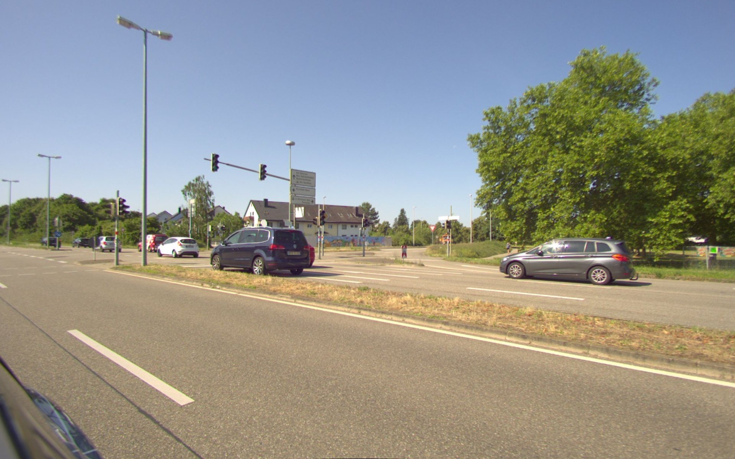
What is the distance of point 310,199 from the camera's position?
31176mm

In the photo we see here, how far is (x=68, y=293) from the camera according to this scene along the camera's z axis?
9.97 meters

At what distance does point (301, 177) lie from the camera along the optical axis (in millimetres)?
30469

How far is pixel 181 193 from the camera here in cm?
7020

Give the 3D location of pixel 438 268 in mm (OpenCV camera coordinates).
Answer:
(4145, 2126, 20576)

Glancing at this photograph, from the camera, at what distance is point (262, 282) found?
1049cm

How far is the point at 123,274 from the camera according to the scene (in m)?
14.7

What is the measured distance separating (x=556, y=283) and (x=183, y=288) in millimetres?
11763

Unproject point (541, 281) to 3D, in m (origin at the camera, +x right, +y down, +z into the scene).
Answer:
(6.53, 1.87, 13.86)

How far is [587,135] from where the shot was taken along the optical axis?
25.3 m

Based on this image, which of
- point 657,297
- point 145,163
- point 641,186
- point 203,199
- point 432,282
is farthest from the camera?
point 203,199

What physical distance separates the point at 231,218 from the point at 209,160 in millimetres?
40414

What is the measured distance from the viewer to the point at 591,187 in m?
28.3

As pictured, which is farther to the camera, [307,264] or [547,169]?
[547,169]

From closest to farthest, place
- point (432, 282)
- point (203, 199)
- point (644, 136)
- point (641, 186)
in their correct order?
point (432, 282) → point (644, 136) → point (641, 186) → point (203, 199)

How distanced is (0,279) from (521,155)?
36901 millimetres

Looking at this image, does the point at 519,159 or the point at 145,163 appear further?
the point at 519,159

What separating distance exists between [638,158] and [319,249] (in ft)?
69.5

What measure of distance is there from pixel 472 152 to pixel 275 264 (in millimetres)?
23613

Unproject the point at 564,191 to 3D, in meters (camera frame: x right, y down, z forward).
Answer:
(14.05, -2.50, 26.55)

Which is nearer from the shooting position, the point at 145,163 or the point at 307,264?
the point at 307,264

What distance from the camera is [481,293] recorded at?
31.5ft

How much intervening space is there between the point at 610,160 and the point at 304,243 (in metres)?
20.9
